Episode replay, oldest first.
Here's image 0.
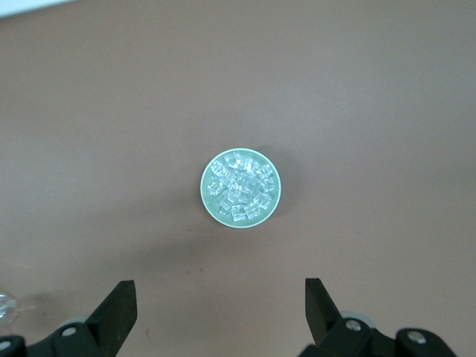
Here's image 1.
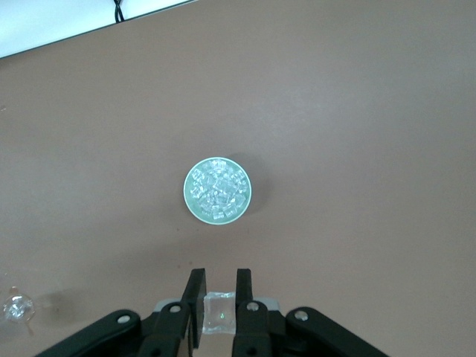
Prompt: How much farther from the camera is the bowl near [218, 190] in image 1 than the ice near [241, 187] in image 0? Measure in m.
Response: 0.086 m

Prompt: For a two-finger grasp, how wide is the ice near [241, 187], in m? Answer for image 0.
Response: 0.112 m

